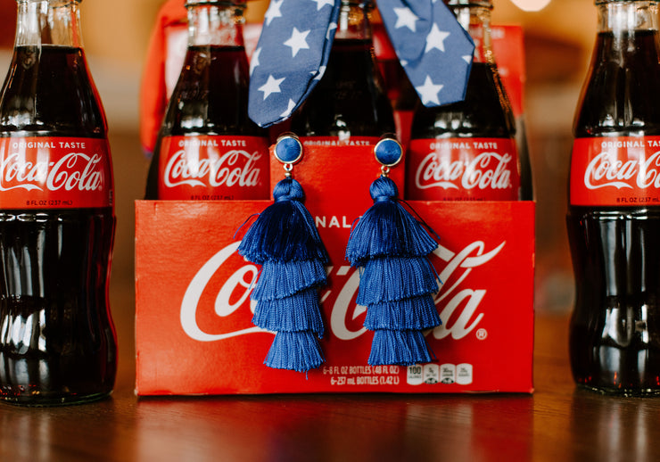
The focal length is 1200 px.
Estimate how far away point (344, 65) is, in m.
0.60
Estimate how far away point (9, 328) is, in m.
0.55
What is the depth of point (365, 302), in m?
0.54
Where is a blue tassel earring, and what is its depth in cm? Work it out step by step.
Position in the image: (288, 269)
Endpoints: (283, 136), (293, 369)
Size in the image = sqrt((293 - 283)^2 + (369 - 136)^2) = 233 px
Actual size: about 10.4 cm
Depth = focal length * actual size / size in the image = 1200 * 10.4 / 233 = 53.6 cm
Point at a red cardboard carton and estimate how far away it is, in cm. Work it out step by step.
Position in the image: (336, 197)
Endpoints: (138, 296), (532, 291)
Size in the image = sqrt((532 - 138)^2 + (296 - 291)^2) = 394 px
Actual size: about 18.0 cm
Depth = focal length * actual size / size in the image = 1200 * 18.0 / 394 = 54.8 cm
